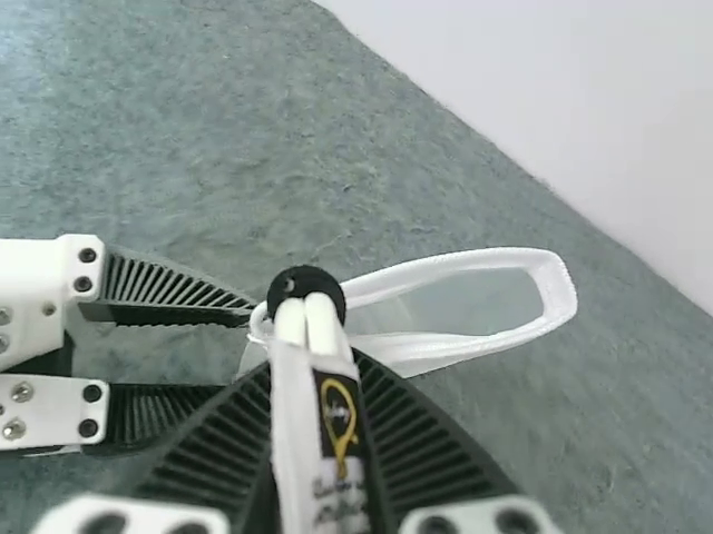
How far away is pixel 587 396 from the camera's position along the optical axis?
429mm

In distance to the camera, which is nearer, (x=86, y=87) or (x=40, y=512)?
(x=40, y=512)

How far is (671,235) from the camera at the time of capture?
0.505 metres

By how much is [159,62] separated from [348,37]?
20.8cm

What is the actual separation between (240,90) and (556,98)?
302 millimetres

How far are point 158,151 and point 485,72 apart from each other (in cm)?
32.2

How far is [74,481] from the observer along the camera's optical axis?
0.305 m

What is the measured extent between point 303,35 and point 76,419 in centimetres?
47.6

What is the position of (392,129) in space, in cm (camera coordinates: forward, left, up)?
(51.1, -2.7, 14.1)

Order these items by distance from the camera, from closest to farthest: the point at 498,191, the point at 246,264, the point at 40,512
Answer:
the point at 40,512
the point at 246,264
the point at 498,191

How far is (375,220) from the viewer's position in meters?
0.451

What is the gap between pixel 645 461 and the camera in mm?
416

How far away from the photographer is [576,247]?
511mm

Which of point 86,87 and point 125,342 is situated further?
point 86,87

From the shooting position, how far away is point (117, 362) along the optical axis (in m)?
0.340

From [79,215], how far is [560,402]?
1.335 feet

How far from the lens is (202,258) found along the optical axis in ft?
1.270

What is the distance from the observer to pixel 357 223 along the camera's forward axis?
444 mm

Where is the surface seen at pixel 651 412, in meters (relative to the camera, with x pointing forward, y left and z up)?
(0.442, -0.249, -0.127)

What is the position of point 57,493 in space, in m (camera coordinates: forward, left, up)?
(0.301, 0.185, -0.136)

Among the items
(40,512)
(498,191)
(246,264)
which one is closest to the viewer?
(40,512)

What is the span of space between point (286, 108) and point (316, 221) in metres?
0.129
